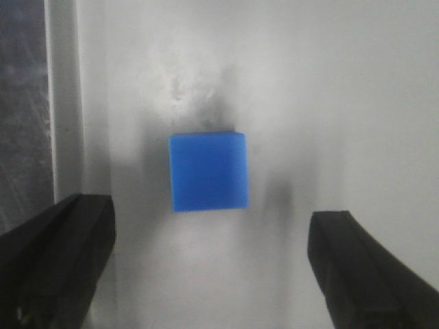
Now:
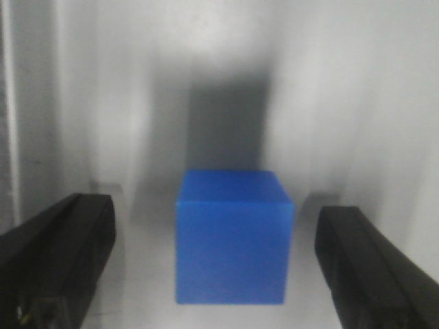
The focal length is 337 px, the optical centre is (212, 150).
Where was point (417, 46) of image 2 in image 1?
[323, 48]
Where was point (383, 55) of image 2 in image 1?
[302, 54]
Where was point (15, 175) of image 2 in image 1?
[56, 143]
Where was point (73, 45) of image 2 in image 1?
[95, 55]
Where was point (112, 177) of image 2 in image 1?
[123, 146]
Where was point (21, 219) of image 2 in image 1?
[59, 175]
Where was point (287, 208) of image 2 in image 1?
[242, 141]
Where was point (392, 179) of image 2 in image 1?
[319, 139]
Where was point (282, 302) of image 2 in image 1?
[244, 206]
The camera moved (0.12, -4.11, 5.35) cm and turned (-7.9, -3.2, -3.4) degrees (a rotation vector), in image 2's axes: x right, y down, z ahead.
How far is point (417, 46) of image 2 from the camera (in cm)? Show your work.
In image 1: (323, 48)
Lens distortion: small
With the camera's turn undone = (323, 48) rotated by (7.9, 3.2, 3.4) degrees = (359, 0)
Parallax in x = 359 - 417 = -58 px
Pixels from centre = 359 - 212 = 147 px
Depth = (focal length * move right - pixels from centre * move ahead) / parallax = (337 * 0.12 - 147 * 5.35) / (-58) = (40.44 - 786.45) / (-58) = -746.01 / (-58) = 12.9 cm
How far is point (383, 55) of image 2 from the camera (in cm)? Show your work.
In image 1: (302, 54)
Lens distortion: small
With the camera's turn undone = (302, 54) rotated by (7.9, 3.2, 3.4) degrees = (335, 6)
Parallax in y = 6 - 55 = -49 px
Pixels from centre = 6 - 150 = -144 px
Depth = (focal length * move down - pixels from centre * move ahead) / parallax = (337 * (-4.11) - (-144) * 5.35) / (-49) = (-1385.07 - (-770.4)) / (-49) = -614.67 / (-49) = 12.5 cm
